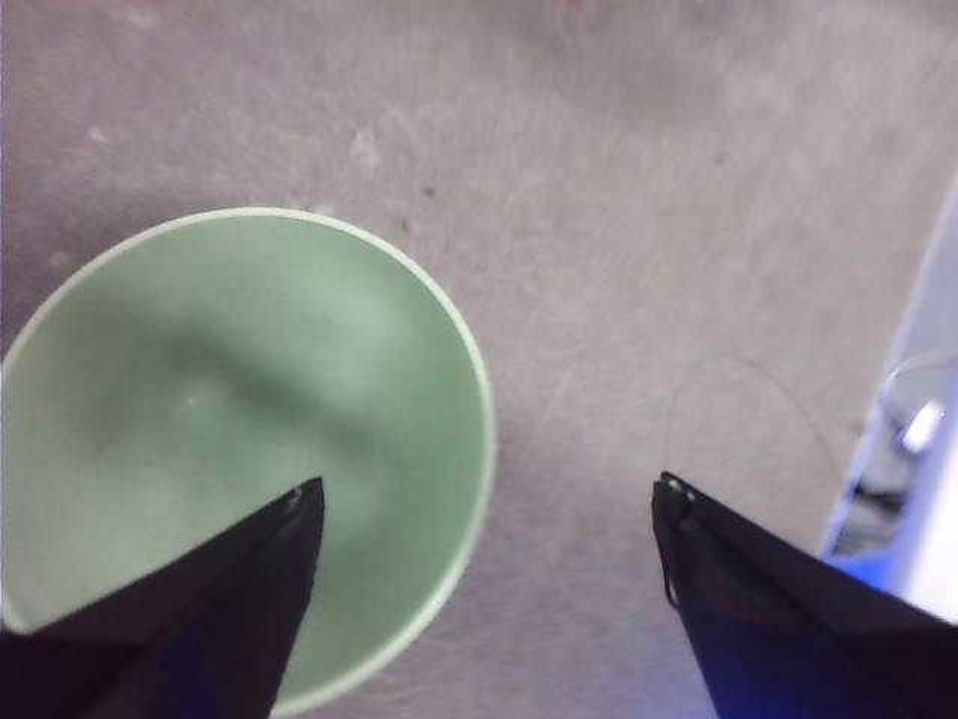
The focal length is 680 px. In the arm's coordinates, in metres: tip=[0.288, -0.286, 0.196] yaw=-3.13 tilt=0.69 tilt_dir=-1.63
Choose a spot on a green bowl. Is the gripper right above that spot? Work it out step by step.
Green bowl: pixel (226, 421)
Going straight down, the gripper lands at: (467, 553)
Offset right in the picture ≈ -0.105 m
Offset up in the picture ≈ 0.053 m
Picture right, in the arm's axes = (cos(yaw), sin(yaw)) = (cos(-3.13), sin(-3.13)) = (-1.000, -0.012)
Picture up, in the arm's axes = (-sin(yaw), cos(yaw)) = (0.012, -1.000)
Move = offset right × picture right + offset up × picture up = -0.105 × (-1.000, -0.012) + 0.053 × (0.012, -1.000) = (0.106, -0.052) m
Target = tip + move = (0.288, -0.286) + (0.106, -0.052) = (0.394, -0.338) m
Length of the move = √(0.106² + (-0.052)²) = 0.118 m
Lined up (within 0.02 m)? 0.118 ≥ 0.02, so no
